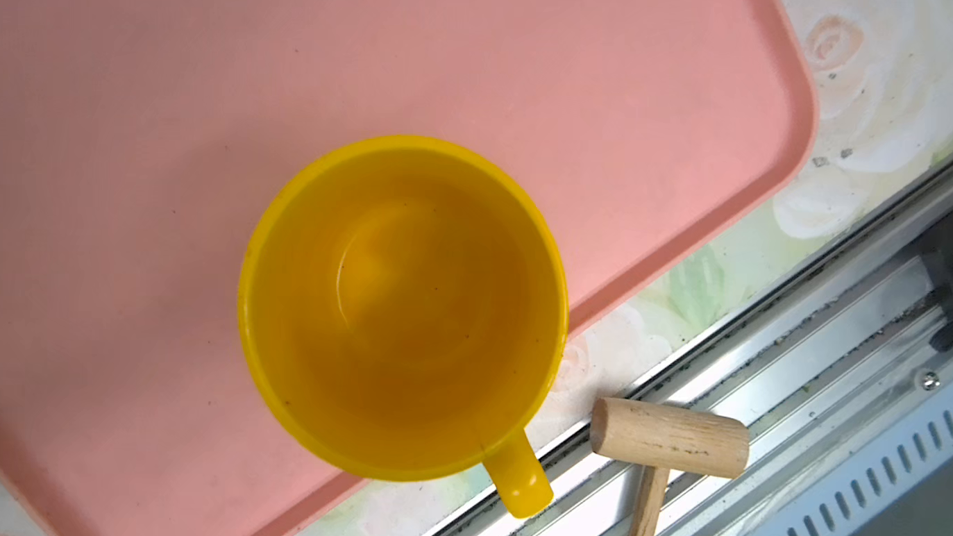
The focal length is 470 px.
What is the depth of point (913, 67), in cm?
23.4
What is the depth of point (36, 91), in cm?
18.5
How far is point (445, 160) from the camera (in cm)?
11.7
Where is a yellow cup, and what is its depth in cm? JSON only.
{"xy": [402, 308], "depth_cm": 20.4}
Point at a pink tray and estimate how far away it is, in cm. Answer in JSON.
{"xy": [64, 133], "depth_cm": 18.8}
